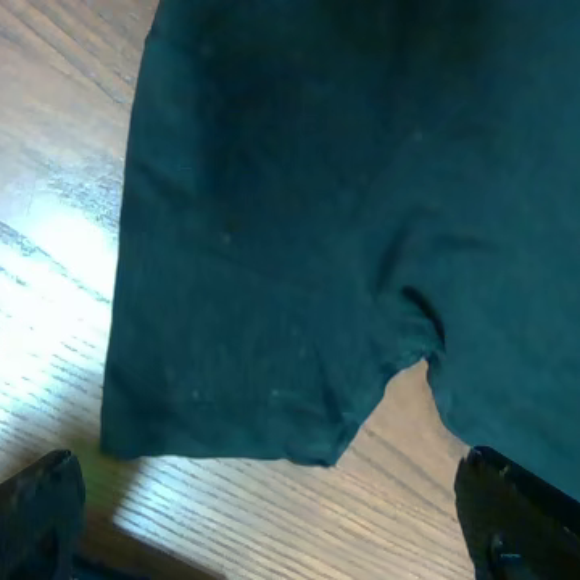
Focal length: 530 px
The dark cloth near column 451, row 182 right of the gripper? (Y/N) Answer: Y
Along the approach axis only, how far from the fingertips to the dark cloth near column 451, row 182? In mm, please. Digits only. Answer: 176
